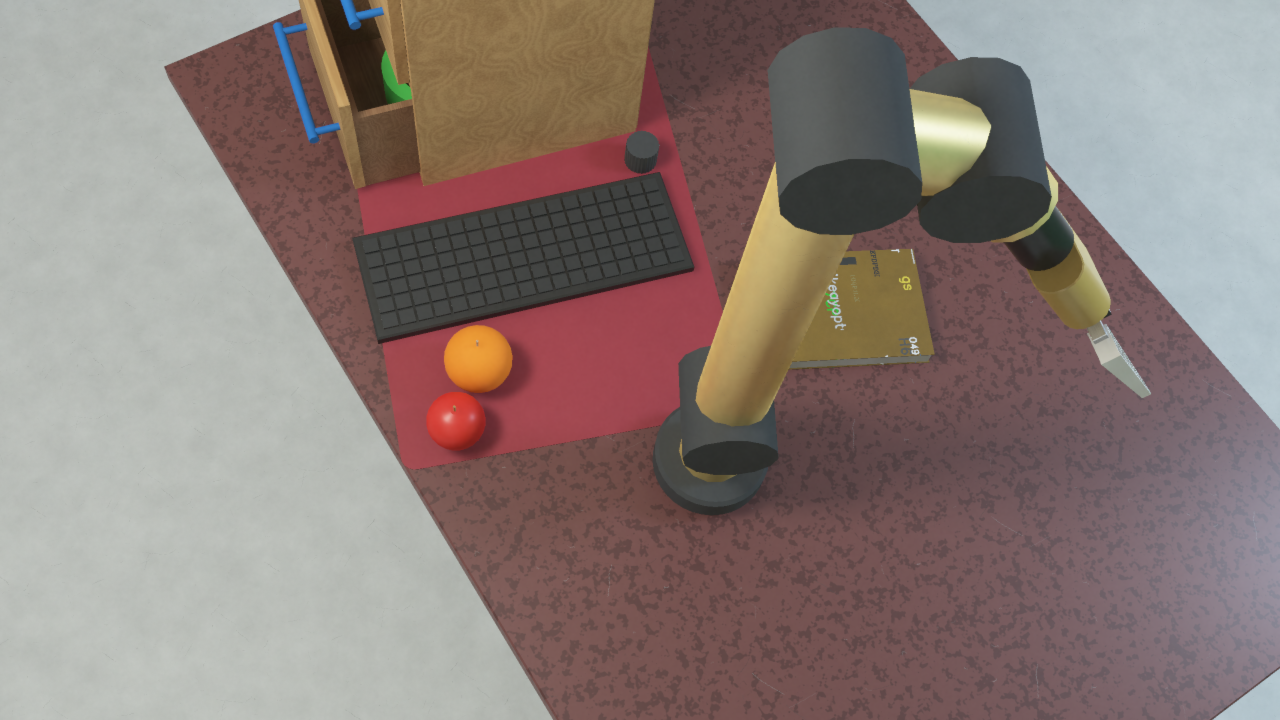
Need depth of pixel (641, 172) from the camera. Answer in feet. 5.1
What distance is the cap at pixel (641, 152) from the camera at? Answer in feet. 5.0
quick q: the keyboard at pixel (520, 256) under 3ft from the cam? Reply YES or NO. NO
What depth does the camera see pixel (370, 70) at? Answer in feet. 5.1
How far is pixel (424, 66) from where the picture was taken? Answer in feet. 4.3
Pixel (458, 273) to the cap at pixel (641, 152), how far? Answer in feet. 0.8
